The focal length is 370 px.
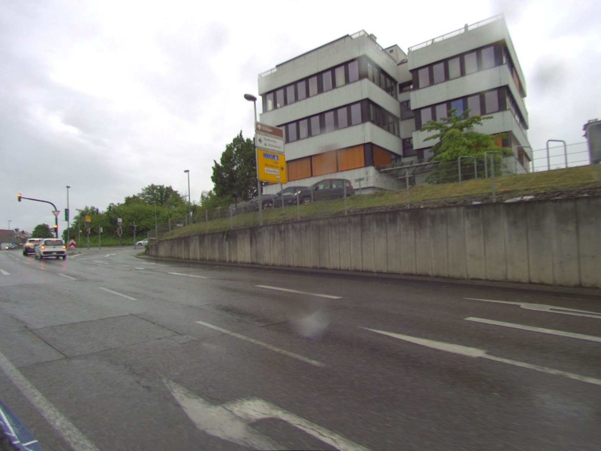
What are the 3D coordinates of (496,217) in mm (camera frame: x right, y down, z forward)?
(5029, -215, 9707)

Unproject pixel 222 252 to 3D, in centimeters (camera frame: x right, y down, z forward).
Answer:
(-401, 136, 1925)

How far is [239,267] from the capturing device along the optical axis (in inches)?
679

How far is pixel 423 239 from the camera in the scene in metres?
11.1

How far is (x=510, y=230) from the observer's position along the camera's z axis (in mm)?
9428

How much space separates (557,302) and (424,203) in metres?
4.25

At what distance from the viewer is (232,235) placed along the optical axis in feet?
61.1

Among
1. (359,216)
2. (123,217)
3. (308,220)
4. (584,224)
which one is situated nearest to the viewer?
(584,224)

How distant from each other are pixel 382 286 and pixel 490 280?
3253 mm

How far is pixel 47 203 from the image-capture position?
43.4m

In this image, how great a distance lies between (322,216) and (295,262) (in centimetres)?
214

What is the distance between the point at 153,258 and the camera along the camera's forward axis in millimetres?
26197

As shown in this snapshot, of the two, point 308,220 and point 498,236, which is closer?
point 498,236

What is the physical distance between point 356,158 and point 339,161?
150 cm

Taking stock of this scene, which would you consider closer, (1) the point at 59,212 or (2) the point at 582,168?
(2) the point at 582,168

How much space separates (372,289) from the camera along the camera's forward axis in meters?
12.3

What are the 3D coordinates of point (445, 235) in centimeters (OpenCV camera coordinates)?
(410, 27, 1066)

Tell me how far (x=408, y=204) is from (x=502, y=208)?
281 centimetres

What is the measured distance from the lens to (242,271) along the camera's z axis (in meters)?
16.6

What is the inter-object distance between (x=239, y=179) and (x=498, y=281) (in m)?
32.4

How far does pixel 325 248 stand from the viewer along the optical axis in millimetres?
13977

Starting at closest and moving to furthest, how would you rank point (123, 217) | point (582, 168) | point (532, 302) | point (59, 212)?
1. point (532, 302)
2. point (582, 168)
3. point (59, 212)
4. point (123, 217)

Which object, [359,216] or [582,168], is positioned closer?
[582,168]
